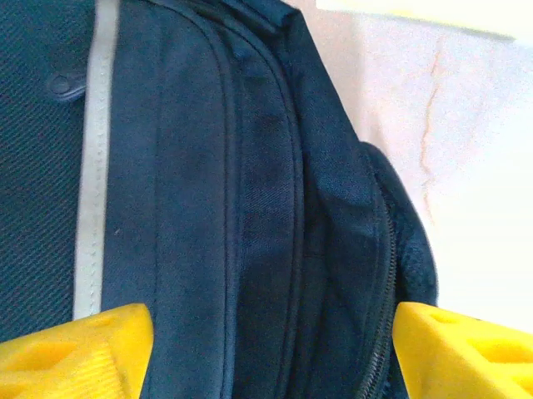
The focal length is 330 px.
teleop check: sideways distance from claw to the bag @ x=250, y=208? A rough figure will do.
1 centimetre to the left

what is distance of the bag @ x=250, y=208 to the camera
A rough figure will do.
14 centimetres

